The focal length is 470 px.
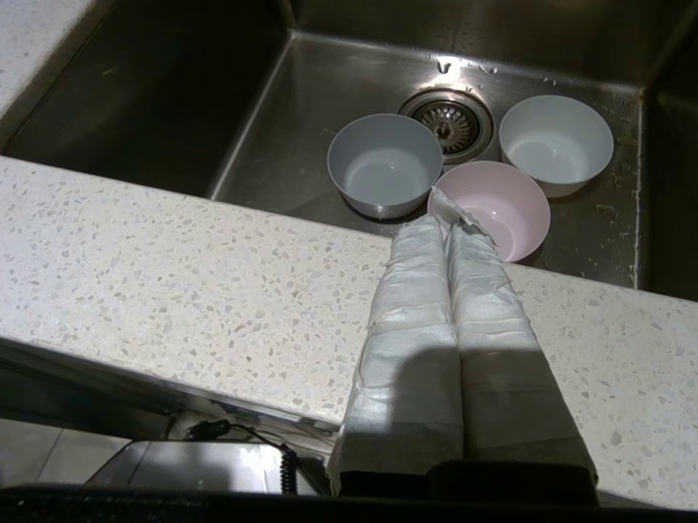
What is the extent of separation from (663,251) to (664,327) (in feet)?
0.899

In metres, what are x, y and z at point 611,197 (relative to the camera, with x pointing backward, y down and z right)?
(-0.483, -0.070, 0.285)

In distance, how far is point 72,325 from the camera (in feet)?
0.785

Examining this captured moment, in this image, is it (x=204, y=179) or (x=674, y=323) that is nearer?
(x=674, y=323)

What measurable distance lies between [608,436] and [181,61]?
46.4cm

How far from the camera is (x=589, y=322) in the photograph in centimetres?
19.9

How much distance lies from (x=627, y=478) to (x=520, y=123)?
1.427 ft

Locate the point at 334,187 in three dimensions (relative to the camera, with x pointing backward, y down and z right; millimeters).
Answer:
(-526, -82, -14)

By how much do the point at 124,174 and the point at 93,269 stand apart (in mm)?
195

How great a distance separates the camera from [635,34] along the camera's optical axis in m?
0.480

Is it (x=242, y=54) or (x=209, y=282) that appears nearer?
(x=209, y=282)

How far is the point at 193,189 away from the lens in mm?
504

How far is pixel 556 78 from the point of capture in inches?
21.94

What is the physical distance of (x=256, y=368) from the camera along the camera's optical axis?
0.220 m

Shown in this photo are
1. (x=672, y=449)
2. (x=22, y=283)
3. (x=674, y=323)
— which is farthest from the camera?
(x=22, y=283)

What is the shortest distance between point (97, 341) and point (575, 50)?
560 millimetres

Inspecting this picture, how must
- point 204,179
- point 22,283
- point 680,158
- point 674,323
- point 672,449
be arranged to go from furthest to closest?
point 204,179
point 680,158
point 22,283
point 674,323
point 672,449

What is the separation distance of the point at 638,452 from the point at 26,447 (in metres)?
1.200

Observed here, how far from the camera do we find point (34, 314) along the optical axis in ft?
0.803

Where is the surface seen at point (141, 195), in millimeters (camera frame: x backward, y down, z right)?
(-256, -34, -107)

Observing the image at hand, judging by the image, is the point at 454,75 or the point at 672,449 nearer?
the point at 672,449

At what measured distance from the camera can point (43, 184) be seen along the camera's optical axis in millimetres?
282

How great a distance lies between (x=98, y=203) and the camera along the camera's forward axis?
0.868ft
